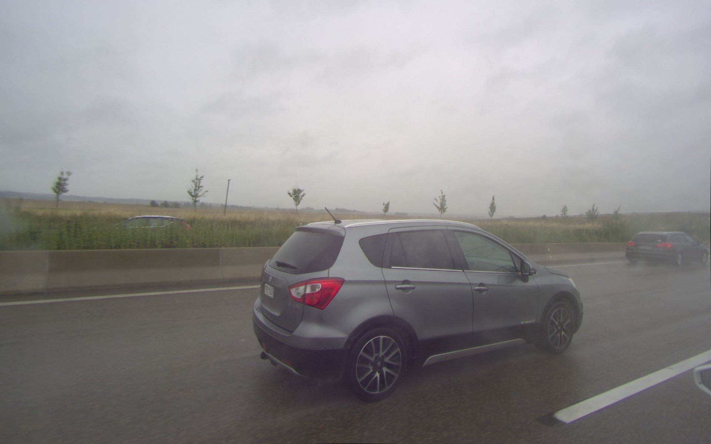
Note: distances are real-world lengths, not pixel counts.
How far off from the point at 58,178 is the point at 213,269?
33010 millimetres

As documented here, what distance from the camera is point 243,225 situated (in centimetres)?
1074

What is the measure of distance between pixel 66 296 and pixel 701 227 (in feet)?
125

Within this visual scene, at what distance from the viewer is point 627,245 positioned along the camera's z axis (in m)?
14.8

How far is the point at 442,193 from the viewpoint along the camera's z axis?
1840 inches

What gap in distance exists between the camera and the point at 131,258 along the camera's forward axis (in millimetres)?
8612

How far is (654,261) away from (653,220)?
11.7m

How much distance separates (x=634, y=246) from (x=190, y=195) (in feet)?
102

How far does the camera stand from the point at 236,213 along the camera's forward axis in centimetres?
3130

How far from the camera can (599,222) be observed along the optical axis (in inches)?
859

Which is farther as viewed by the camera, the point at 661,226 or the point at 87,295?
the point at 661,226

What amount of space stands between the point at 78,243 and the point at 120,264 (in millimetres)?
1020

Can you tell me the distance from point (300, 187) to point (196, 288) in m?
35.4

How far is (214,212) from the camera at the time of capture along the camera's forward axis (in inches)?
1206

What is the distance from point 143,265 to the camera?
889 centimetres

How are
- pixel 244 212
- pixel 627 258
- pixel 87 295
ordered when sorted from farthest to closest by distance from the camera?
1. pixel 244 212
2. pixel 627 258
3. pixel 87 295

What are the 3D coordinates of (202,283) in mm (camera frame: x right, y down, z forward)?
(-1082, 396, 2530)

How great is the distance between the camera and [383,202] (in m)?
42.3

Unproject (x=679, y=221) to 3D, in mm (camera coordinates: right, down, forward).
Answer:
(23283, -244, 26392)

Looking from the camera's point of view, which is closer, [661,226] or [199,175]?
[661,226]

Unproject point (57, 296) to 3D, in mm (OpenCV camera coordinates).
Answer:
(-6485, 1491, 7853)

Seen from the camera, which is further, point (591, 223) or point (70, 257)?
point (591, 223)

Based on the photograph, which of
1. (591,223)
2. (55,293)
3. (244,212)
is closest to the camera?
(55,293)
